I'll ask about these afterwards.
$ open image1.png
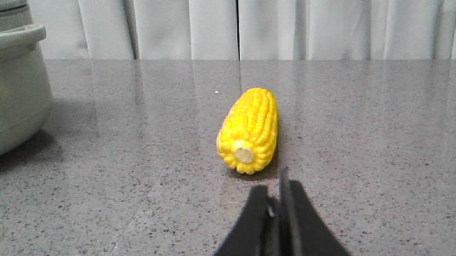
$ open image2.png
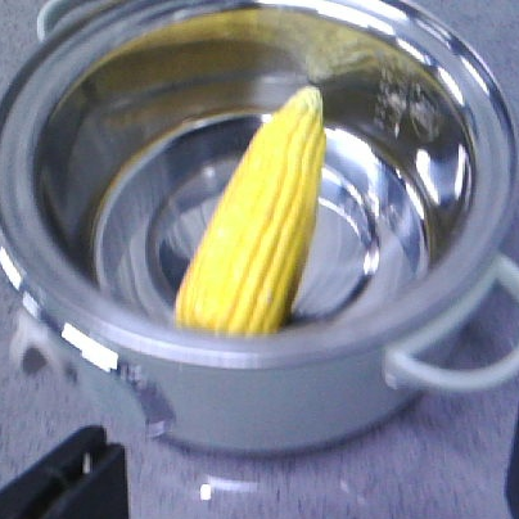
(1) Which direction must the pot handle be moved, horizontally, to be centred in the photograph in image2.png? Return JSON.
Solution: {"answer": "left"}
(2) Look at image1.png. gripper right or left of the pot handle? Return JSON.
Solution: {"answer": "right"}
